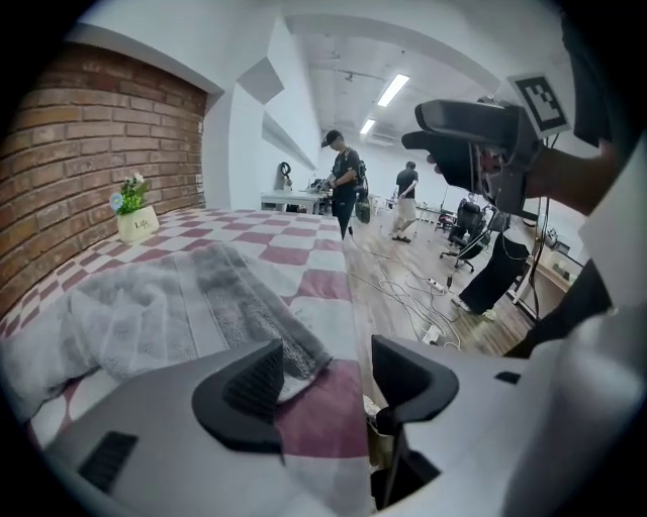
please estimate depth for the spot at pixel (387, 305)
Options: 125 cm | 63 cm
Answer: 125 cm
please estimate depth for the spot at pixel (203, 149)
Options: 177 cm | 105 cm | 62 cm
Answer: 62 cm
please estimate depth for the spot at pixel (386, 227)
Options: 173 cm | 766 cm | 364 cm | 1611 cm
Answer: 364 cm
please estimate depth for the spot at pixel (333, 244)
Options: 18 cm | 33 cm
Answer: 33 cm
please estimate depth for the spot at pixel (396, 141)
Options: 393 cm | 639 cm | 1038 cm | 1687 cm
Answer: 393 cm
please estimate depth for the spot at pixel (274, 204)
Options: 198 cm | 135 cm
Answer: 135 cm
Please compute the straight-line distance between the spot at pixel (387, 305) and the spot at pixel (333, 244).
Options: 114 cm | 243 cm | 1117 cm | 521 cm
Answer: 114 cm
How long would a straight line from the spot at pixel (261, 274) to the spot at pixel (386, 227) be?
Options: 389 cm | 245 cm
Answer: 389 cm
